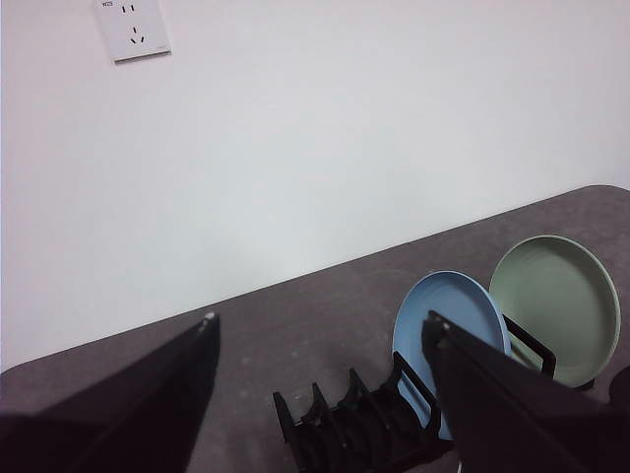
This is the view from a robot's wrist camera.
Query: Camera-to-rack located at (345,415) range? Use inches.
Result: Roughly 22.9 inches from the viewpoint.
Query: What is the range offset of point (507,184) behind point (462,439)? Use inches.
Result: It's 35.6 inches farther away.
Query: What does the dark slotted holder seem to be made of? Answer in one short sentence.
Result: It seems to be made of black plastic or coated metal.
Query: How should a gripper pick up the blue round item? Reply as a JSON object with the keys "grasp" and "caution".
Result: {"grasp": "pinch the exposed upper rim and lift it straight up out of the slot", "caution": "avoid knocking the green round item beside it"}
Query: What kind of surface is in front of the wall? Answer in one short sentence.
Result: It is a dark brownish-grey tabletop.
